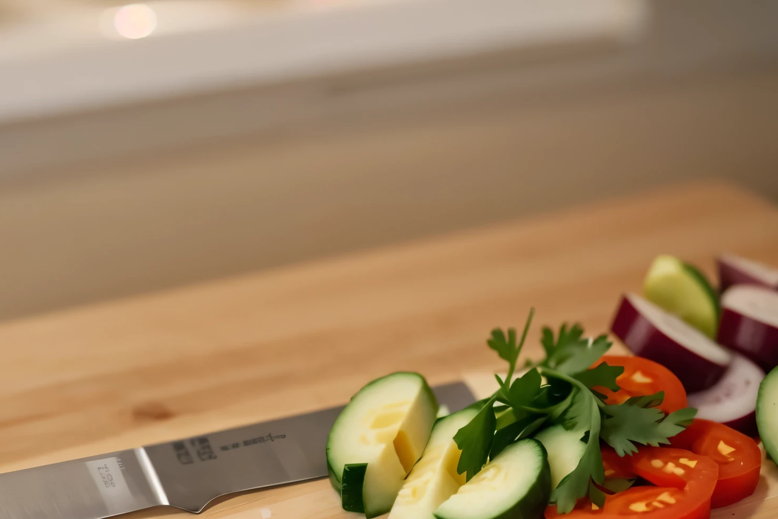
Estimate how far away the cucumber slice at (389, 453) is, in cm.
96.6
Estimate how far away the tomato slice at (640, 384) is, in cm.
98.7
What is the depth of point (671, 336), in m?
1.02
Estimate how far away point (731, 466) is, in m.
0.97
